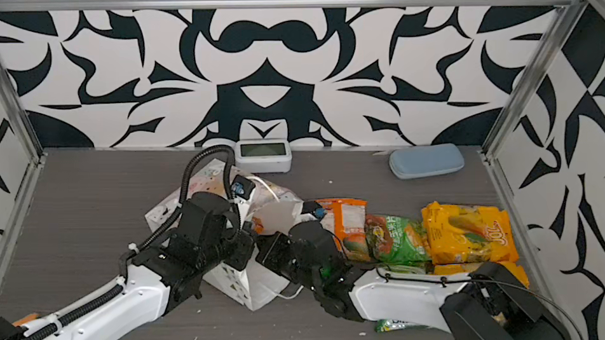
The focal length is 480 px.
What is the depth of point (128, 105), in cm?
117.9
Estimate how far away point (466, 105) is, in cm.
117.9
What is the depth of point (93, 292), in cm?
54.8
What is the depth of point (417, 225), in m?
1.065
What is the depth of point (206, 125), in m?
1.233
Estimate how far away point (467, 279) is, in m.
0.550
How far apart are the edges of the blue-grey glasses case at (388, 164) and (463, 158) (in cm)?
18.6
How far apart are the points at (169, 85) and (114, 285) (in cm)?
68.2
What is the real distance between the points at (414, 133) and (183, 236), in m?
0.825
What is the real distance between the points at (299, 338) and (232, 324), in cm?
13.2
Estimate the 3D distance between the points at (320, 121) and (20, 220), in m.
0.775
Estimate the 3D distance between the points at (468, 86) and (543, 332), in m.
0.787
